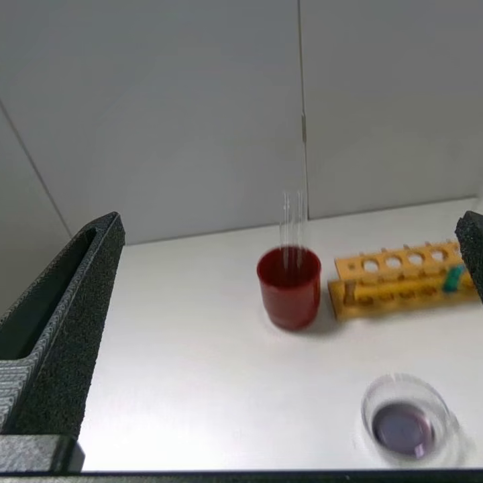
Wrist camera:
Prompt: So how long's the dark red cup at (294, 302)? Measure in centimeters.
Response: 11.1

Prompt: Does a 9.9 centimeters opening suffice to grasp the dark red cup at (294, 302) across its width? Return a boolean.
Response: True

Prompt: Please tell me the depth of the dark red cup at (294, 302) as seen from the camera. Measure in centimeters.
Response: 54.0

